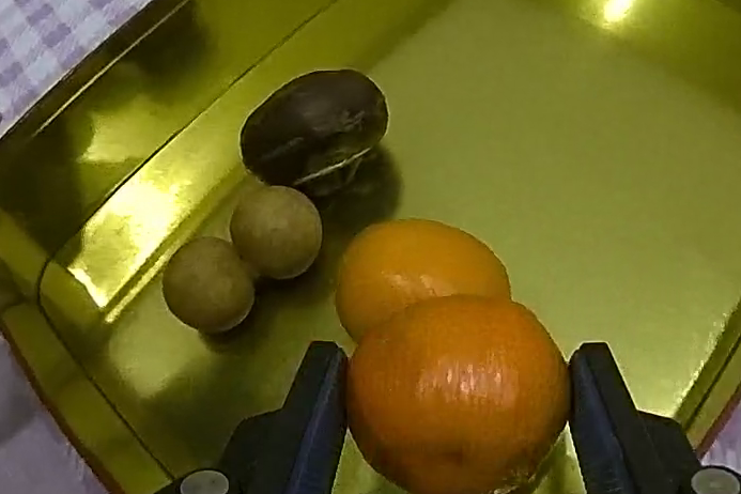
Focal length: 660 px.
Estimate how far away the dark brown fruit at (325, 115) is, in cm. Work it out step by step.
Real span ≈ 3.8 cm
Edge pixels: (270, 184), (359, 73)
Span in the image = √((359 − 270)² + (184 − 73)²) = 142 px
Depth = focal length × real span / span in the image = 660 × 3.8 / 142 = 17.7 cm
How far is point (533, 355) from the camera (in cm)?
10.4
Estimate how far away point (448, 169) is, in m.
0.19
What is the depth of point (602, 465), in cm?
8.8
